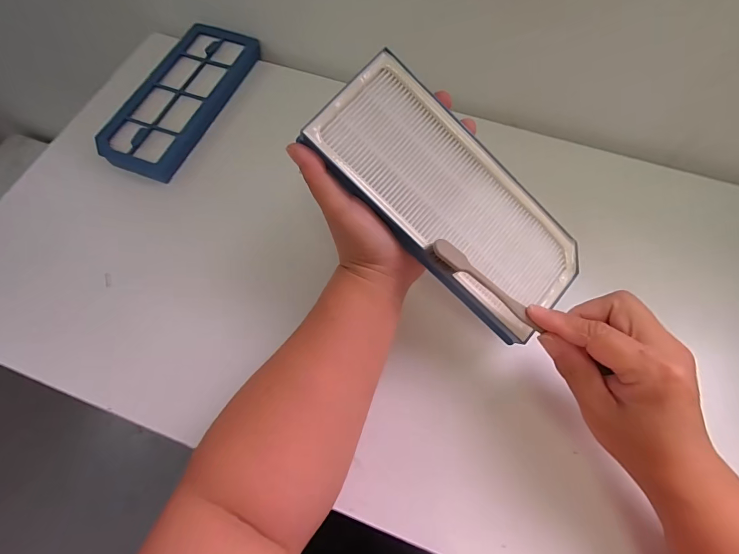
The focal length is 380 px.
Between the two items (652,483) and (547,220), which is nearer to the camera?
(652,483)

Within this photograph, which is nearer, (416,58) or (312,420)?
(312,420)

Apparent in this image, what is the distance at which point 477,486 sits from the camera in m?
0.27

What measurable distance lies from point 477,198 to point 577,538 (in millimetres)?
246

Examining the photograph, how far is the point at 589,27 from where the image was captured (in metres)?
0.33

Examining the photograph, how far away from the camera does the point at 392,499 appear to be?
0.892ft

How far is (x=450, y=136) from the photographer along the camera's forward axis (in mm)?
257

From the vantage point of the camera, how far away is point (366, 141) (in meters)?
0.25

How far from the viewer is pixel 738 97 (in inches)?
12.72

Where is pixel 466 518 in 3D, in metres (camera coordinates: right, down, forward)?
(0.069, 0.171, 0.266)

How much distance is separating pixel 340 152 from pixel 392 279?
0.09m

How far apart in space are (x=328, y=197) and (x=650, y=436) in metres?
0.23

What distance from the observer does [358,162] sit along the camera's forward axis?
243 millimetres

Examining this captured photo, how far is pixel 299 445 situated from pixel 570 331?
17.4cm

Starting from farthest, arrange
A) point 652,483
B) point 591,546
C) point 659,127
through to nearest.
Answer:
point 659,127, point 591,546, point 652,483

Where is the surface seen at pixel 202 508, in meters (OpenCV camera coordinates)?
(-0.088, 0.122, 0.198)

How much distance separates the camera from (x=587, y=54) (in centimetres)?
34.3

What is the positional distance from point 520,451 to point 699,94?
1.136 ft

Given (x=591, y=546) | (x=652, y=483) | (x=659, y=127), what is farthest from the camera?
(x=659, y=127)

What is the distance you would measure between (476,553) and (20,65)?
38.25 inches

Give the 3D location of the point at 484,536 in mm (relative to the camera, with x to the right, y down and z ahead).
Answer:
(80, 180, 261)

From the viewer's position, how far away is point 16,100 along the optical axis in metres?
0.69

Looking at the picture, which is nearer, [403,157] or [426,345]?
[403,157]
